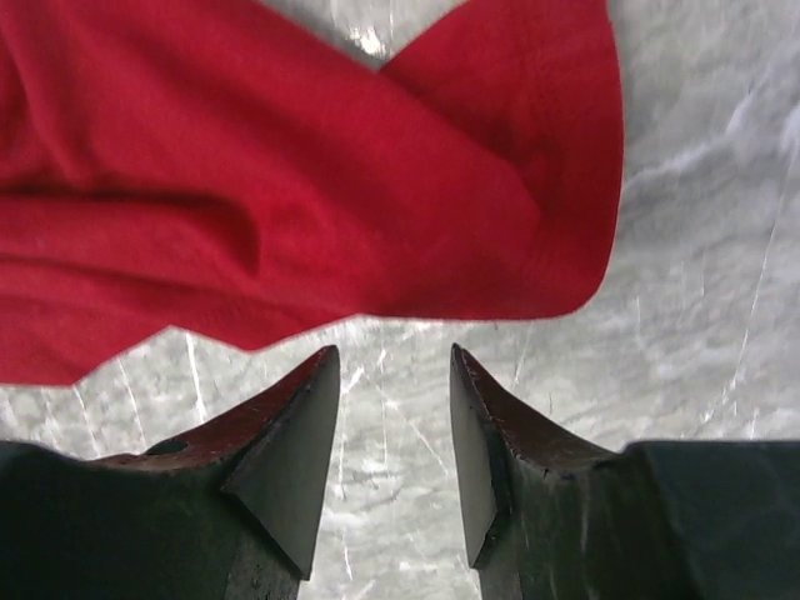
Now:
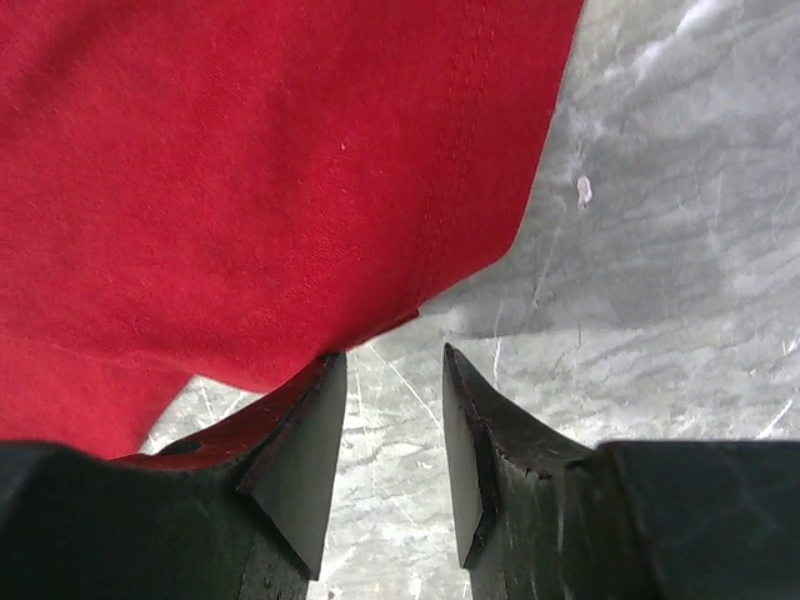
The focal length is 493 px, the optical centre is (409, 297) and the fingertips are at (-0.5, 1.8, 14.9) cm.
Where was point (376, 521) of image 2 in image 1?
[394, 555]
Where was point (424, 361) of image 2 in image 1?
[435, 421]
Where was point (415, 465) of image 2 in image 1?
[427, 505]
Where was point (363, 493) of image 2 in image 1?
[384, 528]
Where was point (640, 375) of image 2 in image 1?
[597, 436]
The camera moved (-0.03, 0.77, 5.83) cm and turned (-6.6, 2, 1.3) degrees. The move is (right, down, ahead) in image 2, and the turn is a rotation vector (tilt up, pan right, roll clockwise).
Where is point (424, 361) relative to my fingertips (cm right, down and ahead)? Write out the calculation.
In image 1: (435, 421)
Lens distortion: small
Corrected for the turn = (435, 421) rotated by (6.6, -2, -1.3) degrees = (419, 362)
Disparity in x = 419 − 424 = -5 px, too small to triangulate
Depth by eye ≈ 16.7 cm
Right of the camera = (x − centre x) × depth ÷ focal length = (424 − 409) × 16.7 ÷ 493 = 0.5 cm
Down from the camera = (y − centre y) × depth ÷ focal length = (361 − 297) × 16.7 ÷ 493 = 2.2 cm
From the fingertips = (right, down, depth) − fingertips = (0.5, 2.2, 16.7) − (-0.5, 1.8, 14.9) = (1.0, 0.4, 1.8) cm
Is that point where the fingertips would close? maybe
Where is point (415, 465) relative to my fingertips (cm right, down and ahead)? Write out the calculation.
In image 1: (427, 505)
Lens distortion: small
Corrected for the turn = (427, 505) rotated by (6.6, -2, -1.3) degrees = (413, 441)
Disparity in y = 441 − 465 = -24 px
Pixels from centre = 441 − 297 = 144 px
Depth = (focal length × move down − pixels from centre × move ahead) ÷ disparity = (493 × 0.77 − 144 × 5.83) ÷ (-24) = (379.61 − 839.52) ÷ (-24) = -459.91 ÷ (-24) = 19.2 cm
Right of the camera = (x − centre x) × depth ÷ focal length = (415 − 409) × 19.2 ÷ 493 = 0.2 cm
Down from the camera = (y − centre y) × depth ÷ focal length = (465 − 297) × 19.2 ÷ 493 = 6.5 cm
From the fingertips = (right, down, depth) − fingertips = (0.2, 6.5, 19.2) − (-0.5, 1.8, 14.9) = (0.7, 4.7, 4.3) cm
Is that point where the fingertips would close? no
